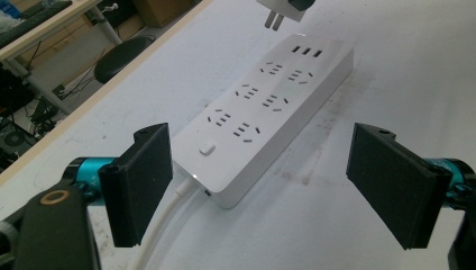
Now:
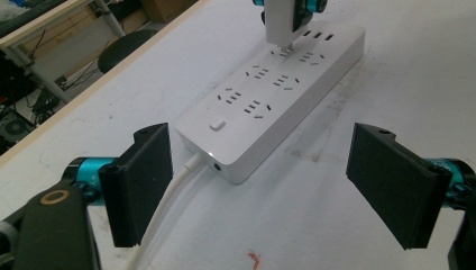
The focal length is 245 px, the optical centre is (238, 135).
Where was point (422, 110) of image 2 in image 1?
[411, 129]
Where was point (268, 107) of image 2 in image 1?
[257, 130]
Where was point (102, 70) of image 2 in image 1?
[99, 79]
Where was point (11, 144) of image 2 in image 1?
[11, 157]
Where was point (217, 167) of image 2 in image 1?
[207, 192]
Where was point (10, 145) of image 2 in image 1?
[10, 158]
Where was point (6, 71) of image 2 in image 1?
[4, 81]
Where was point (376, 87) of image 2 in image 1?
[366, 104]
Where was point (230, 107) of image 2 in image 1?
[220, 130]
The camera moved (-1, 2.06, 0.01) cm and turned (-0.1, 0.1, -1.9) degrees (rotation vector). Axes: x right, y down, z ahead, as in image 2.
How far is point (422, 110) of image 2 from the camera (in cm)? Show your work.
Match in image 1: (411, 129)
Lens distortion: small
With the camera's turn undone = (411, 129) rotated by (0.1, -0.1, 1.9) degrees = (410, 134)
Disparity in y = 134 - 110 = 24 px
Pixels from centre = 134 - 135 = -1 px
Depth = (focal length × move down - pixels from centre × move ahead) / disparity = (245 × 2.06 - (-1) × 0.01) / 24 = (504.7 - (-0.01)) / 24 = 504.71 / 24 = 21.0 cm
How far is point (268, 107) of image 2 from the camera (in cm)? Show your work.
Match in image 1: (257, 130)
Lens distortion: small
With the camera's turn undone = (257, 130) rotated by (0.1, -0.1, 1.9) degrees = (257, 130)
Disparity in y = 130 - 107 = 23 px
Pixels from centre = 130 - 135 = -5 px
Depth = (focal length × move down - pixels from centre × move ahead) / disparity = (245 × 2.06 - (-5) × 0.01) / 23 = (504.7 - (-0.05)) / 23 = 504.75 / 23 = 21.9 cm
